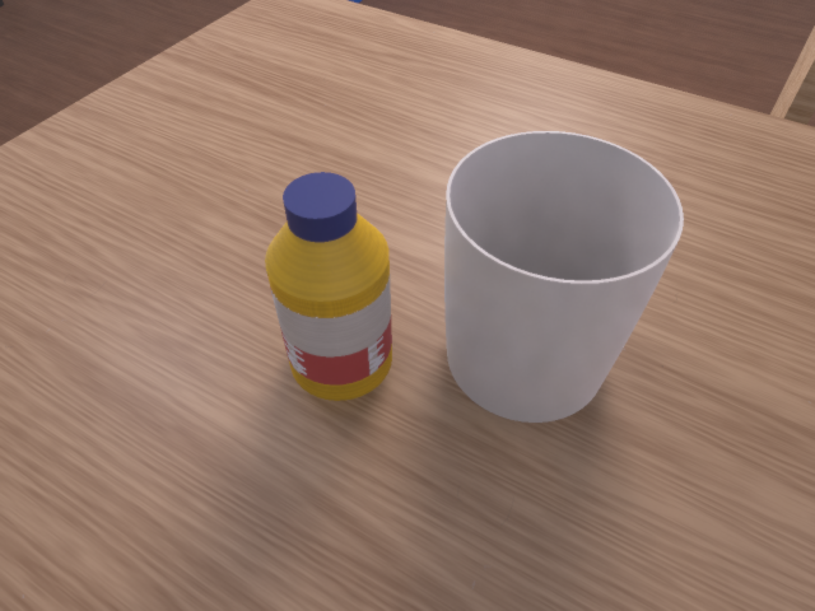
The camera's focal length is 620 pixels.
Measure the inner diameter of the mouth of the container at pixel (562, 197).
0.095 m

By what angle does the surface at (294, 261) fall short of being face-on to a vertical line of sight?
56 degrees

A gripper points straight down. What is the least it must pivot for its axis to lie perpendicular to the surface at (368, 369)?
90 degrees

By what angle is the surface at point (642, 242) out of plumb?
2 degrees

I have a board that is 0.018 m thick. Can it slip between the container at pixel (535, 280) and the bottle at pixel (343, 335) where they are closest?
yes

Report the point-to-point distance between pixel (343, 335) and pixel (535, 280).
0.096 m

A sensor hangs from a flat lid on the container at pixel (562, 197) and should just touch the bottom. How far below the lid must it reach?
0.107 m

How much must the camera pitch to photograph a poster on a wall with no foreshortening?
49 degrees

